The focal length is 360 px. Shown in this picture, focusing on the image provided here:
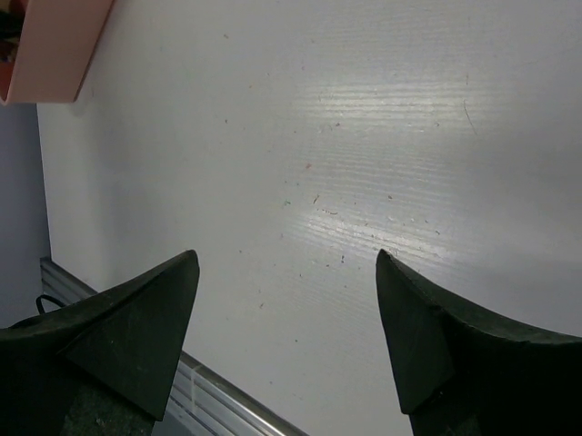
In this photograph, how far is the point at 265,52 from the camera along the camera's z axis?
29.9 cm

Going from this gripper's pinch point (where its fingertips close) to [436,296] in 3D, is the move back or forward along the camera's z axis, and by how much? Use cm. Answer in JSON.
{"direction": "back", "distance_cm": 5.4}

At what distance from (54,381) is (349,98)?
0.240 m

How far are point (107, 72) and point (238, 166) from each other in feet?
0.877

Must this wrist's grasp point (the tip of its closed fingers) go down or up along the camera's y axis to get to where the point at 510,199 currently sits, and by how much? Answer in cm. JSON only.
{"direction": "up", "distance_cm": 2.8}

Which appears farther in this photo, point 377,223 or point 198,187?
point 198,187

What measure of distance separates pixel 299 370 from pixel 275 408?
0.203 ft

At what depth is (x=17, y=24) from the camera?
1.385 ft

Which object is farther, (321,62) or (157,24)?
(157,24)

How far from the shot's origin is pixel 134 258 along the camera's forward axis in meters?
0.490

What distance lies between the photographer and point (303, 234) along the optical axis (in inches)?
11.89

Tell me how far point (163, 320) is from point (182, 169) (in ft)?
1.002

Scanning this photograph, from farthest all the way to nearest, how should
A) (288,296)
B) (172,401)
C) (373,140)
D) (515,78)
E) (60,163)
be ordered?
(60,163) > (172,401) > (288,296) > (373,140) > (515,78)

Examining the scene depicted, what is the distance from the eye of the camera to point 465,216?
8.72 inches

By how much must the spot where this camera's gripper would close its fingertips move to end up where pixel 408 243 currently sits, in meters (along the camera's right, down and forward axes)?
(0.081, 0.001, 0.097)

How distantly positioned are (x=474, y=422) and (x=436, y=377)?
0.044 ft

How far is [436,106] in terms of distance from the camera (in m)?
0.222

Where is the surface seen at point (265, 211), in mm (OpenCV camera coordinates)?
(-29, -4, 324)

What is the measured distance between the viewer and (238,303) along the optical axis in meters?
0.367

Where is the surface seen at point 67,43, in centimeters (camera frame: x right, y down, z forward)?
(-28.6, -21.5, 43.8)

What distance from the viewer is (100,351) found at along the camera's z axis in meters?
0.077

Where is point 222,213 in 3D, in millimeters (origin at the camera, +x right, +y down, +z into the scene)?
(-77, -3, 362)

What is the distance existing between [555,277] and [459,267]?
5.0cm

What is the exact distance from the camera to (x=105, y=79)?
468mm

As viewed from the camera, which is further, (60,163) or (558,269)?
(60,163)

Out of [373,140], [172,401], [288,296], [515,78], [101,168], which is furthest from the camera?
[101,168]

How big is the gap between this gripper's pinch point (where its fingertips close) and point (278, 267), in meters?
0.178
